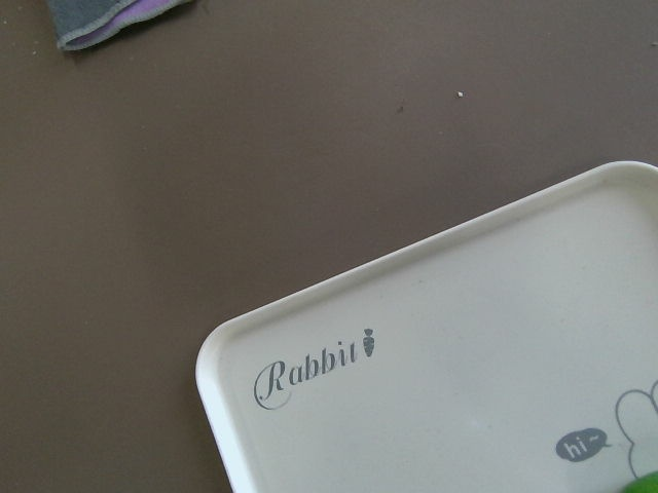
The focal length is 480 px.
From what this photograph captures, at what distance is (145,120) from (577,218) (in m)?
0.29

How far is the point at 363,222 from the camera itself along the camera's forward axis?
30.5 cm

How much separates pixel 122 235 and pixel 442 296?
22.5 cm

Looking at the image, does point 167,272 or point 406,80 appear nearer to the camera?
point 406,80

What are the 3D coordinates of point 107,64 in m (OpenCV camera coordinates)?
(-0.165, -0.134, 0.351)

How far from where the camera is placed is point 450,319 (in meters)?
0.29

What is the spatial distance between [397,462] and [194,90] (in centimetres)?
28.1

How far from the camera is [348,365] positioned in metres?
0.30

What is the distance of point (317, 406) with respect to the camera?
0.30 meters

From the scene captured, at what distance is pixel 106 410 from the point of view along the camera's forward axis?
0.33 m

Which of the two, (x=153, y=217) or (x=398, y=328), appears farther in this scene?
(x=153, y=217)

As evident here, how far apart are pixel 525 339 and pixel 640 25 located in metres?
0.20

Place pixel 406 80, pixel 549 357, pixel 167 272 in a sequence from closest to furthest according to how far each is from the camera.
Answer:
pixel 549 357, pixel 406 80, pixel 167 272

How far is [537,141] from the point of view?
28.8cm

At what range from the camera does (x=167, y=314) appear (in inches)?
12.89

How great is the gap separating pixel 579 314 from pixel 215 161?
0.25m

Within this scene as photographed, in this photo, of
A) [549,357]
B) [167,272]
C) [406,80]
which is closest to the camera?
[549,357]

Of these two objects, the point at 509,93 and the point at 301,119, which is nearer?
the point at 509,93

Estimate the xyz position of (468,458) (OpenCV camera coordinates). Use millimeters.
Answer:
(81, 126, 280)

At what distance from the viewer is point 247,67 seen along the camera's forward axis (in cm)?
32.9

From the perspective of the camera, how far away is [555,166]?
0.934 feet

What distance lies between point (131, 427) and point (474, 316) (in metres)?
0.24

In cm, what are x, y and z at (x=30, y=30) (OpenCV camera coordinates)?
(-23.3, -16.7, 36.8)
